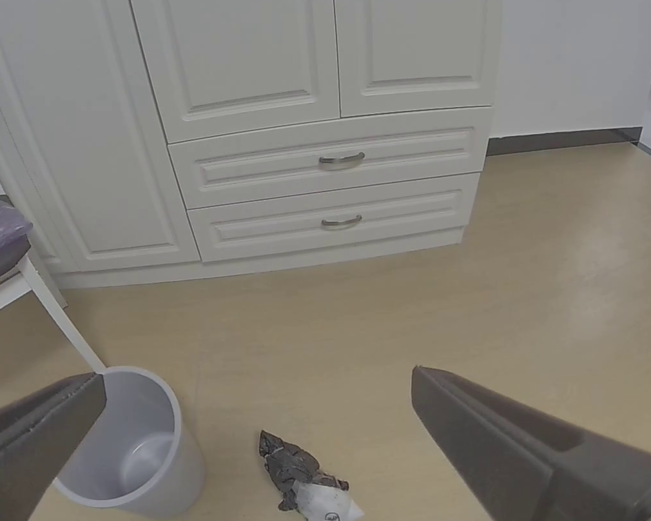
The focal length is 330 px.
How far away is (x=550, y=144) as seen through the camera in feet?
5.03

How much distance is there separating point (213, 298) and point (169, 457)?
0.57 m

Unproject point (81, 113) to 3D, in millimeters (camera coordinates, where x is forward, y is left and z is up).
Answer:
(559, 528, 316)

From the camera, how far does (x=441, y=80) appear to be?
0.69 meters

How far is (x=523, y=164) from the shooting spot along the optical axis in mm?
1461

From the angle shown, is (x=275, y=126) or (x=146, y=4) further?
(x=275, y=126)

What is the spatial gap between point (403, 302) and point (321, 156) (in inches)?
17.21

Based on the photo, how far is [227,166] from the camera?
0.73 m

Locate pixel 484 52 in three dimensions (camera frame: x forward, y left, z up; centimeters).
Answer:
(66.2, -38.7, 45.3)

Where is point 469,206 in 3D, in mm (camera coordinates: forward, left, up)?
(960, -424, 146)

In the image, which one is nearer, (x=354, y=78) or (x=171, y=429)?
(x=171, y=429)

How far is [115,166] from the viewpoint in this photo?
0.67 metres

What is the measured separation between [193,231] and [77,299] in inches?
19.29

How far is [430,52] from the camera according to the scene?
64.4 centimetres

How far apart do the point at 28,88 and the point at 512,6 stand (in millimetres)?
1676

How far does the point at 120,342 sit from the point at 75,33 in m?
0.77

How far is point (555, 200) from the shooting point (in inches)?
48.80

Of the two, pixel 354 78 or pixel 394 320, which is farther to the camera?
pixel 394 320

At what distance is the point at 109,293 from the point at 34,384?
1.180ft

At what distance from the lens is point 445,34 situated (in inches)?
24.47

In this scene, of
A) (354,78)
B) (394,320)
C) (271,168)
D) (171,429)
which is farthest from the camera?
(394,320)

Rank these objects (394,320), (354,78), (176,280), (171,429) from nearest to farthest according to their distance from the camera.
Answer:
(171,429) < (354,78) < (394,320) < (176,280)

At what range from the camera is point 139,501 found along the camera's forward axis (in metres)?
0.35
